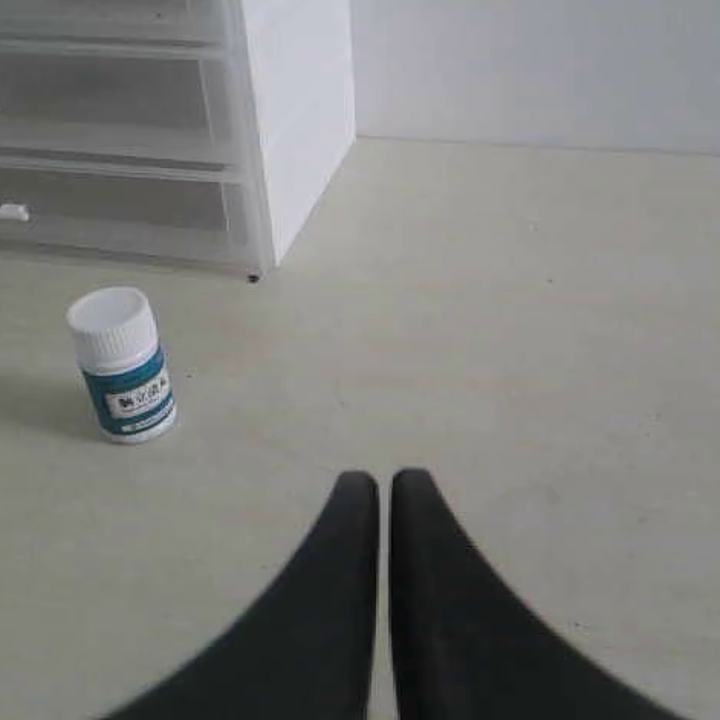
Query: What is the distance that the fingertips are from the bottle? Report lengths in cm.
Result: 25.8
